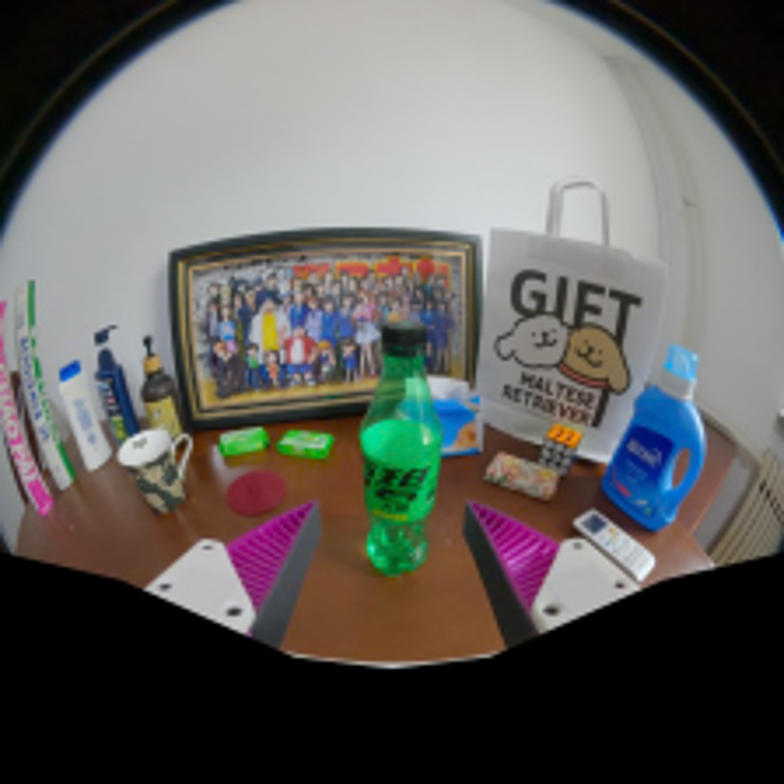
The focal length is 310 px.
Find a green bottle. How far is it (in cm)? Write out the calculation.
Location: (400, 435)
Endpoints: (362, 448), (439, 448)
Size in the image = 439 - 362 = 77 px
True size ~ 5.5 cm
Depth = focal length * true size / size in the image = 310 * 5.5 / 77 = 22.1 cm
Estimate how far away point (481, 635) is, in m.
0.203
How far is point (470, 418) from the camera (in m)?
0.461
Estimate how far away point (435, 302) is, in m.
0.593
